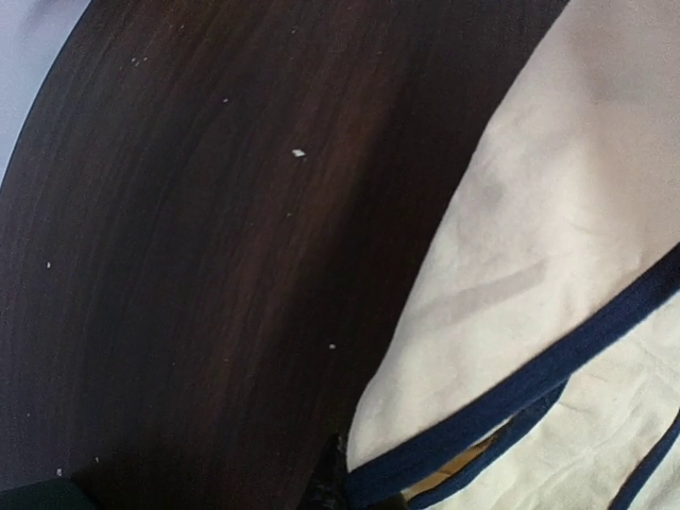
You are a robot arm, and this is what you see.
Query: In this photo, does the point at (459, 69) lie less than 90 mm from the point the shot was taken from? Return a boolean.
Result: False
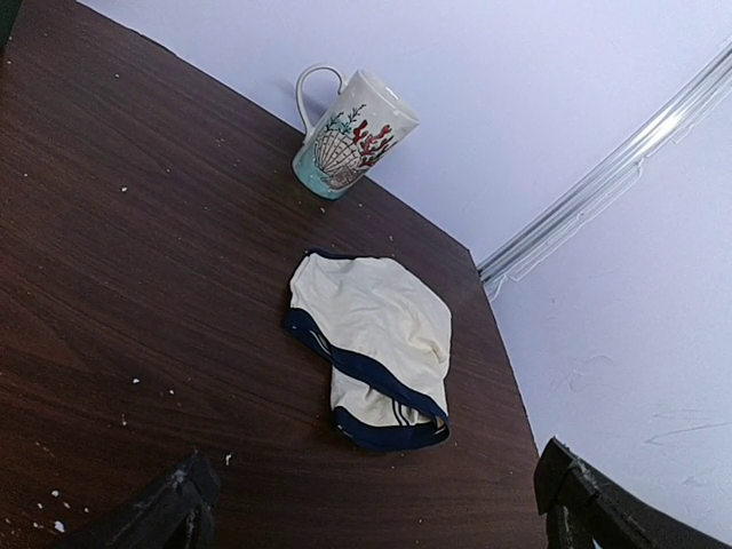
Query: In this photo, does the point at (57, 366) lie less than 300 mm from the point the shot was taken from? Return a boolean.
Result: True
